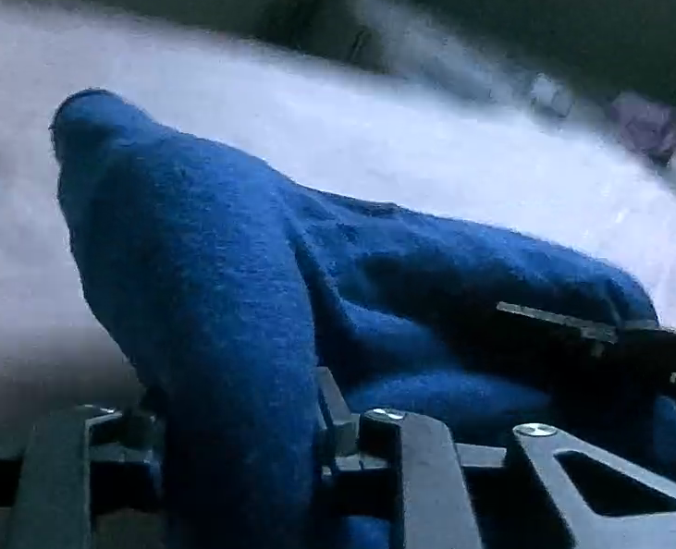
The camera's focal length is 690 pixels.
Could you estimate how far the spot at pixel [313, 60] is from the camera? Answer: 130cm
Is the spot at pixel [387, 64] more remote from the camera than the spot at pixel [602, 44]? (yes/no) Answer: no
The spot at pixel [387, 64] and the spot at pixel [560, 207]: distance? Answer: 50cm
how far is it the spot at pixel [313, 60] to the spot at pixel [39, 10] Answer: 80cm
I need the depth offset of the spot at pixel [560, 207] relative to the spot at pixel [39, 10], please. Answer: 14cm
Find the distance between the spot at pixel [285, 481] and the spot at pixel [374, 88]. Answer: 67cm
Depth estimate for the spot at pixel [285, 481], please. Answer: 12cm
